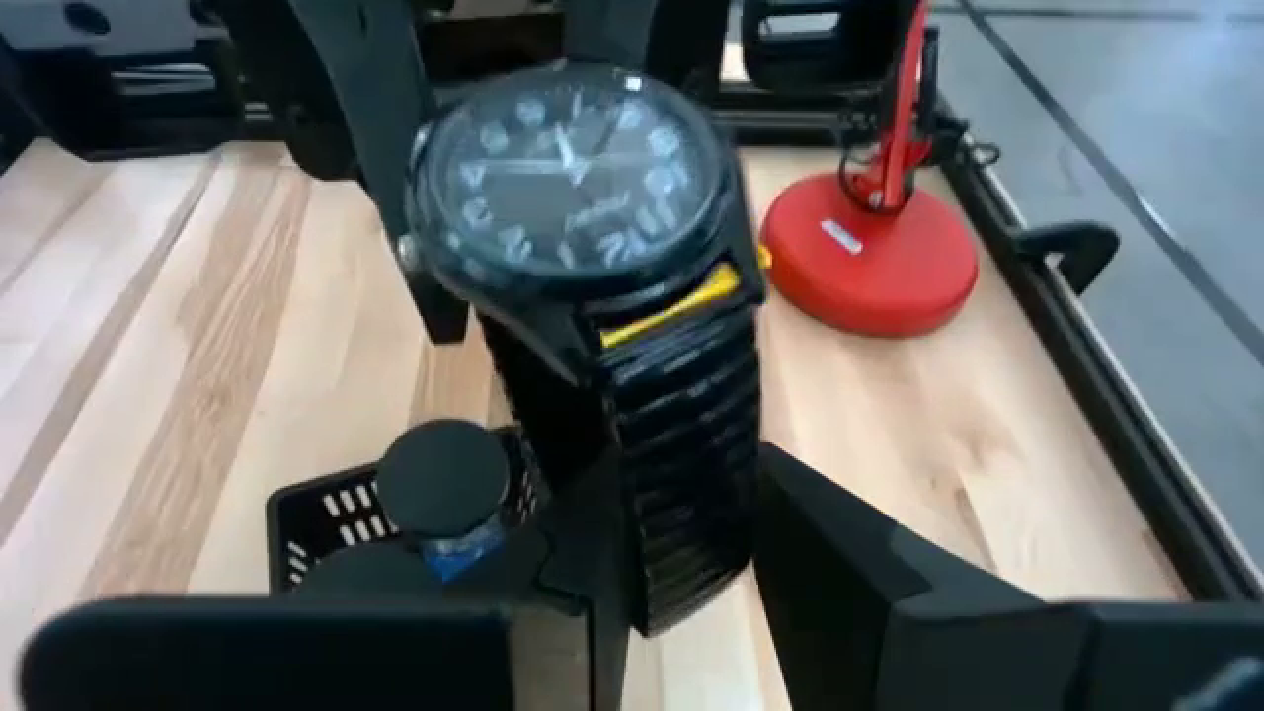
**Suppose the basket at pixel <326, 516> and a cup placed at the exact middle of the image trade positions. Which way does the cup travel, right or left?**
left

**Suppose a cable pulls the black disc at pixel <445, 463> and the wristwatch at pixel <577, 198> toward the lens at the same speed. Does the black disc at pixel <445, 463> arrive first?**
no

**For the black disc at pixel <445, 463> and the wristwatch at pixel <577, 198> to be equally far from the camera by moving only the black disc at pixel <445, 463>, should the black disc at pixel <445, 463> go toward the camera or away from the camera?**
toward the camera

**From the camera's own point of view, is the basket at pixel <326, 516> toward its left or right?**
left

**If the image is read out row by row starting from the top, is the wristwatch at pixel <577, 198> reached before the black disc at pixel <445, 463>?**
yes

